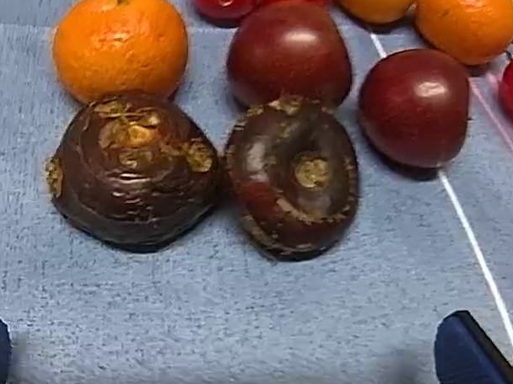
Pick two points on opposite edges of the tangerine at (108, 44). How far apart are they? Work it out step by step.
Actual span ≈ 4.3 cm
Edges: (52, 49), (188, 38)
Span in pixels = √((188 − 52)² + (49 − 38)²) = 136 px
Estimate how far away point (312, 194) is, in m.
0.14
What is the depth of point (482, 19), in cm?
18.2
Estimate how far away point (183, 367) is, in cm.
12.3
